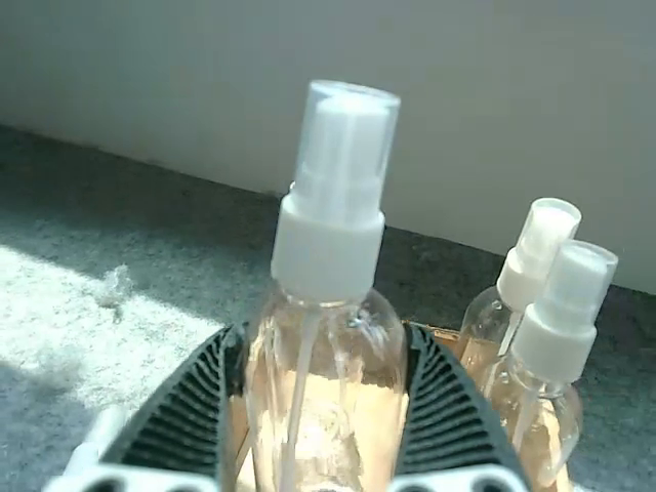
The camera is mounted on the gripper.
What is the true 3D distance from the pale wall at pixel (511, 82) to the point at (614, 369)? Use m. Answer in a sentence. The point at (614, 369) lies at a distance from the pale wall at pixel (511, 82) of about 0.198 metres.
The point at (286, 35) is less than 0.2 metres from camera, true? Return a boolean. False
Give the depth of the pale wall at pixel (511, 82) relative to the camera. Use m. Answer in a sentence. Relative to the camera, the pale wall at pixel (511, 82) sits at a depth of 0.309 metres.
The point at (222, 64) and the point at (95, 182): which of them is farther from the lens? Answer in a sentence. Comparing the point at (95, 182) and the point at (222, 64), the more distant object is the point at (95, 182).
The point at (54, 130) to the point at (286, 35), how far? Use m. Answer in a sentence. The point at (286, 35) lies at a distance from the point at (54, 130) of about 0.299 metres.
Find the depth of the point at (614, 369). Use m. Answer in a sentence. From the lens, the point at (614, 369) is about 0.297 metres away.
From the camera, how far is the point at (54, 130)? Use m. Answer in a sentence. Along the camera's viewing axis, the point at (54, 130) is 0.486 metres out.
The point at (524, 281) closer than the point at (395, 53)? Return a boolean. True
